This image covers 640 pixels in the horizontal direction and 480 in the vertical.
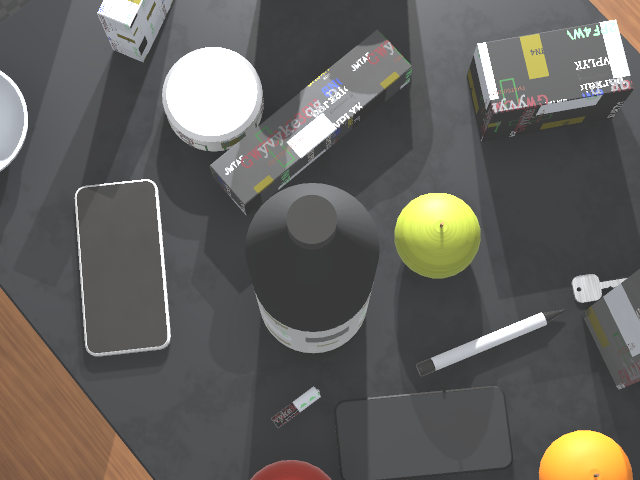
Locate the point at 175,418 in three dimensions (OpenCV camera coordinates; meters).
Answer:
(-0.119, 0.147, 1.001)

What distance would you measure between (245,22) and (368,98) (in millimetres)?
141

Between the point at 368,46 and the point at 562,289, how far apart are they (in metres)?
0.26

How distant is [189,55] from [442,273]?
28.4 centimetres

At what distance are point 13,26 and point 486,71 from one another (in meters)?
0.42

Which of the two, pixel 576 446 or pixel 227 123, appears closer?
pixel 576 446

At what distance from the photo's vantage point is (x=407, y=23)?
1078 mm

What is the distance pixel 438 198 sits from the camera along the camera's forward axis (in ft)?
3.23

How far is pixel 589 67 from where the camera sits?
3.241ft

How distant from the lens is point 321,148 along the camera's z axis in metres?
1.03

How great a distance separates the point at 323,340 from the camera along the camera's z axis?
906 millimetres

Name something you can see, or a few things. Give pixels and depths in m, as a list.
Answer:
- can [213,98]: 1.025 m
- battery [296,407]: 0.993 m

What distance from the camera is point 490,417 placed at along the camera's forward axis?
3.259ft

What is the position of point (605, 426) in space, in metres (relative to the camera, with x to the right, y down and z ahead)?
(0.235, 0.153, 1.000)

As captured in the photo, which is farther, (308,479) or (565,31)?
(565,31)

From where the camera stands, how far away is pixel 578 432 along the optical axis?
95.5 centimetres

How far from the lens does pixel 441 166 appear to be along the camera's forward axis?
1.05 m
